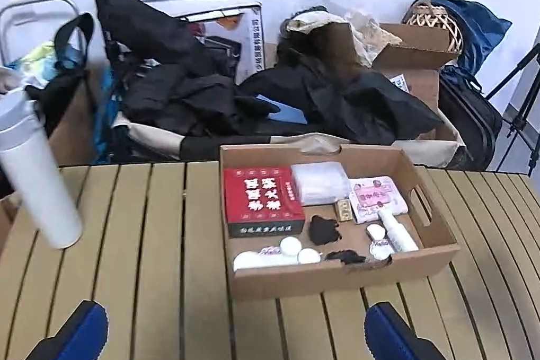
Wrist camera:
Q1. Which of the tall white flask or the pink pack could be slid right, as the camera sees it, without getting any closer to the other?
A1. the pink pack

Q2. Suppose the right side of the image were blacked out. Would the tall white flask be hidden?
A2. no

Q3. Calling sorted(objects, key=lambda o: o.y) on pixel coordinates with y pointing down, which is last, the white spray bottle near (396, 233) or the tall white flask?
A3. the white spray bottle

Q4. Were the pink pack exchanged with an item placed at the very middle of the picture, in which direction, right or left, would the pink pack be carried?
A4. left

